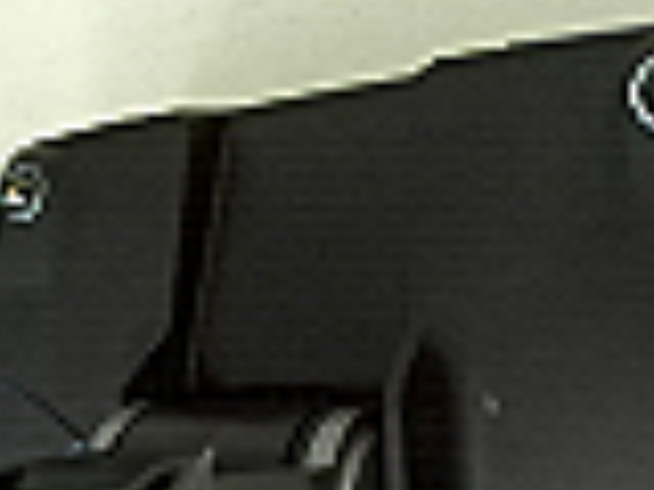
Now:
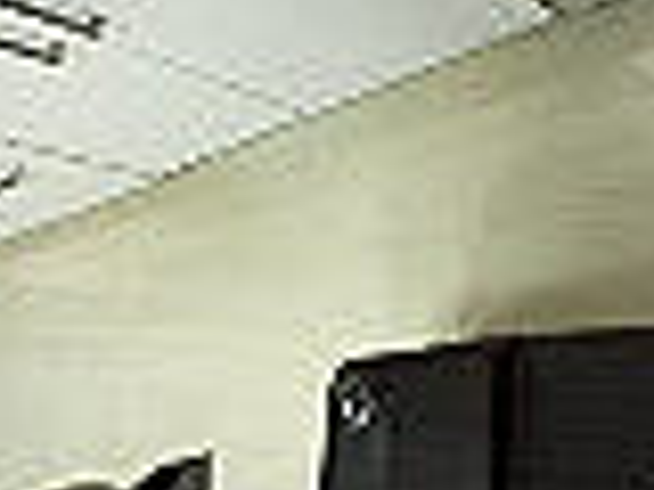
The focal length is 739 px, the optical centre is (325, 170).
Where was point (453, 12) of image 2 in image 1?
out of view
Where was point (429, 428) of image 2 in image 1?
[110, 212]
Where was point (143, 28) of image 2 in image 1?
out of view
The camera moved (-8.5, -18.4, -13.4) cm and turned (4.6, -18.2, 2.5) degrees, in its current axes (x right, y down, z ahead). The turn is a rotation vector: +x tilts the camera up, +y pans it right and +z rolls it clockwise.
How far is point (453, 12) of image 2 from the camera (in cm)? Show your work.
In image 1: out of view, so can't triangulate
Depth: about 97.6 cm
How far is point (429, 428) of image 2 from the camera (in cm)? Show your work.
In image 1: (110, 212)
Lens distortion: small
Corrected for the turn = (110, 212) rotated by (-4.6, 18.2, -2.5) degrees = (353, 274)
Parallax in y = 274 - 428 = -154 px
Pixels from centre = 274 - 170 = 104 px
Depth = (focal length * move down - pixels from centre * move ahead) / parallax = (739 * (-18.4) - 104 * (-13.4)) / (-154) = (-13597.6 - (-1393.6)) / (-154) = -12204 / (-154) = 79.2 cm
